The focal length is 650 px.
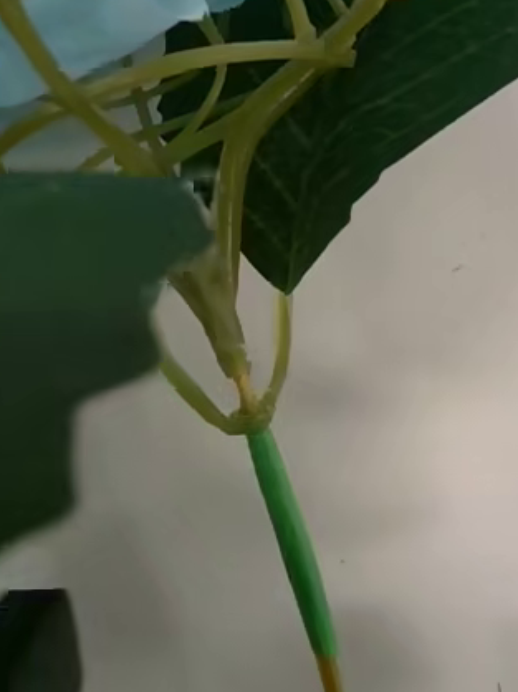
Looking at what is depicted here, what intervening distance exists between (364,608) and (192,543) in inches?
1.37

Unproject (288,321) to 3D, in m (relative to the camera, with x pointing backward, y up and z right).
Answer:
(-0.128, 0.005, 0.006)

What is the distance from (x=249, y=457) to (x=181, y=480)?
0.013m

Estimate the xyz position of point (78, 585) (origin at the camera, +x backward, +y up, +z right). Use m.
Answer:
(-0.116, -0.040, -0.031)

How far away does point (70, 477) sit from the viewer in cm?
11.7

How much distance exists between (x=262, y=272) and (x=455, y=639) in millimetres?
80

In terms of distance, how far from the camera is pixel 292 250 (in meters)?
0.128

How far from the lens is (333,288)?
130mm

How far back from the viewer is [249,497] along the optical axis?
12.3 centimetres

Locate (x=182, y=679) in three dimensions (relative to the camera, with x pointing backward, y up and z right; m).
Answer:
(-0.118, -0.057, -0.013)

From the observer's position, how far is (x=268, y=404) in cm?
12.5

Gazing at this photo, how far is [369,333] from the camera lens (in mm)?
131

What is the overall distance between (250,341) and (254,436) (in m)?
0.018

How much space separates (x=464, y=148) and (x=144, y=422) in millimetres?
90

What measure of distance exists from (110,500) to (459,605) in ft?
0.230

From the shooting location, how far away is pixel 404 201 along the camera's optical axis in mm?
135

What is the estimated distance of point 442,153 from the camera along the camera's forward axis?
0.139 meters

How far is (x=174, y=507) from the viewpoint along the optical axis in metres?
0.120
